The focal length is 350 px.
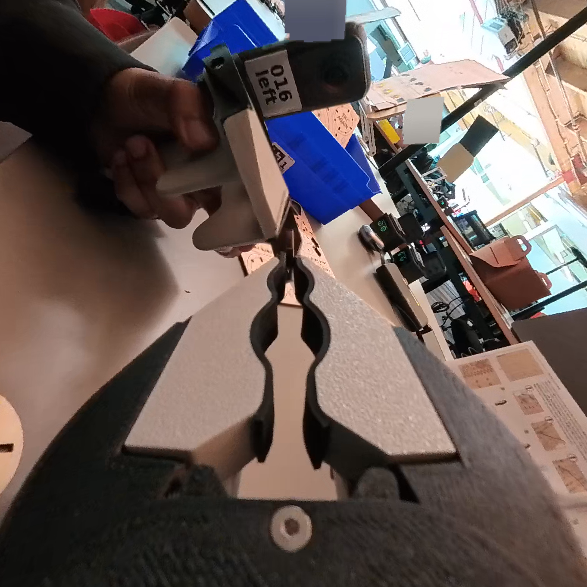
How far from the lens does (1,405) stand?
0.445ft

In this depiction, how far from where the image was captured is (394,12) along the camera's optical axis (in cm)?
201.8

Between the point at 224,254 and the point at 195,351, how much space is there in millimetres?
145

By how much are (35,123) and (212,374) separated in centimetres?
24.2

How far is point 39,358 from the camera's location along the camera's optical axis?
0.157 metres

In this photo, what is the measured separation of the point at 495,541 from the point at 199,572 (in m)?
0.043

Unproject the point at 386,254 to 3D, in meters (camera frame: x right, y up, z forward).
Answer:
(0.216, 0.094, 0.810)

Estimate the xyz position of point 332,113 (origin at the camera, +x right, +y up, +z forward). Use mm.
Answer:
(67, 312, 596)

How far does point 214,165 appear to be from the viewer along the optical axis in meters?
0.164

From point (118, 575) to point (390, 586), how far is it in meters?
0.035

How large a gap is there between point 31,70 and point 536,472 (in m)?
0.297

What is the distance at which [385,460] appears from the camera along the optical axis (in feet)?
0.209

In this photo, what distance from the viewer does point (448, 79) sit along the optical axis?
118.4 centimetres

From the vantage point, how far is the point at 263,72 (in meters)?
0.231

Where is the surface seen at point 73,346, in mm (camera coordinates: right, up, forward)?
(-108, -26, 171)

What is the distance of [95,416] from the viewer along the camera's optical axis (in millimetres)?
70

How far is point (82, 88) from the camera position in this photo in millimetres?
209
